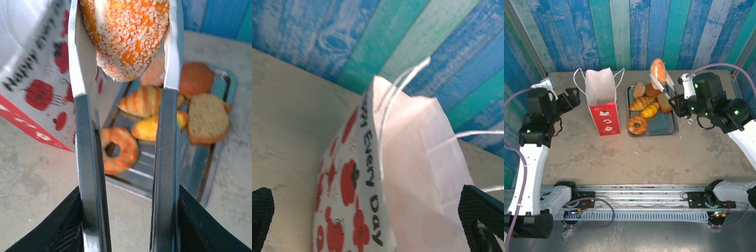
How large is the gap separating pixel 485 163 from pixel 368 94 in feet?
2.34

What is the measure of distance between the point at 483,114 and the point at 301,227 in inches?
25.84

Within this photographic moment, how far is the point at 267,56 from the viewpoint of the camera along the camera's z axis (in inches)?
20.73

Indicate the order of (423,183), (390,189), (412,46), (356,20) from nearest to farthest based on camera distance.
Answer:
(423,183) → (390,189) → (356,20) → (412,46)

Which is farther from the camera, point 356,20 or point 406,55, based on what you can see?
point 406,55

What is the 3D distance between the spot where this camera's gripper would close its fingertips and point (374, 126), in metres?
0.13

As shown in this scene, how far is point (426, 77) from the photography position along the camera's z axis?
611 millimetres

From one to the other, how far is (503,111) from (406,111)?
0.55 metres

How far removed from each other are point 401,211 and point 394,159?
9.4 cm

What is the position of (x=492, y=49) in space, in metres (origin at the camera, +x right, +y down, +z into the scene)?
(0.293, -0.197, 0.542)

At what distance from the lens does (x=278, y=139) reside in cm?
42.4

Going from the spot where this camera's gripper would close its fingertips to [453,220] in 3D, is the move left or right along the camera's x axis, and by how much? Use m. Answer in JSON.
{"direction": "right", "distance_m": 0.099}

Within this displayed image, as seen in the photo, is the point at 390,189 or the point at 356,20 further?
the point at 356,20

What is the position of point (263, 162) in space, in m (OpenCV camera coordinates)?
(-0.222, 0.071, 0.383)

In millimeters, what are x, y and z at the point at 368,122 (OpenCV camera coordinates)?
(-11, -4, 235)

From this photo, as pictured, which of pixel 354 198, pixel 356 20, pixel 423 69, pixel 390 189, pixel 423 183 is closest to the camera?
pixel 354 198

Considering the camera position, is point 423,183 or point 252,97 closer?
point 423,183

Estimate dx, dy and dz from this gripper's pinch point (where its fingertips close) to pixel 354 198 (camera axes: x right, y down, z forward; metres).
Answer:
(-0.021, 0.048, 0.131)

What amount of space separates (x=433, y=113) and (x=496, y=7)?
336mm

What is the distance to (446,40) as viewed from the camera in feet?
1.73

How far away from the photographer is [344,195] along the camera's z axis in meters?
0.25

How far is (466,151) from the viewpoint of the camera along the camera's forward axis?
0.78 metres

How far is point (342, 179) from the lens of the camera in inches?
10.63

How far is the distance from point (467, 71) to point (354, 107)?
0.34 meters

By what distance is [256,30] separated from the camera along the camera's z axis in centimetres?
49.8

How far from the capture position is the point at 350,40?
20.70 inches

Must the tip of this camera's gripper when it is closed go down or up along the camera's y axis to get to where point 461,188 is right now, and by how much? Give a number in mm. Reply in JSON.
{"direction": "down", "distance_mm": 44}
